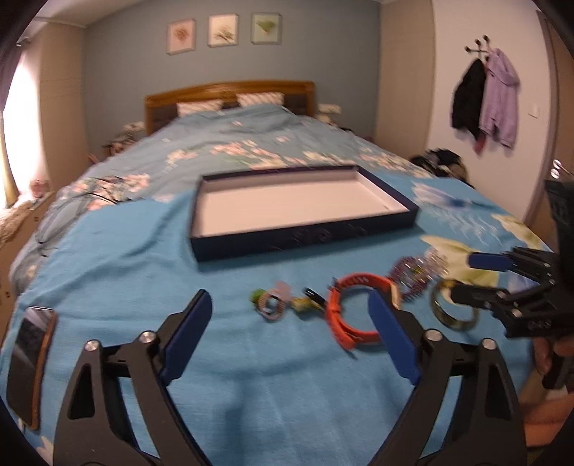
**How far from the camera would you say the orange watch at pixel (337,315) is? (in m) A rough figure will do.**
Around 0.16 metres.

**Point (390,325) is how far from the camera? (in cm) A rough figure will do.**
Around 8 centimetres.

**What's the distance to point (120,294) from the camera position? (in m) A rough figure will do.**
Around 0.17 metres.

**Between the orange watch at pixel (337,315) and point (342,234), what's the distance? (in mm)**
Around 116 millimetres.

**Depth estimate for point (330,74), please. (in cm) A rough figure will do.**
Around 199 centimetres.

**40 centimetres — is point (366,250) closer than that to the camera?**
Yep.

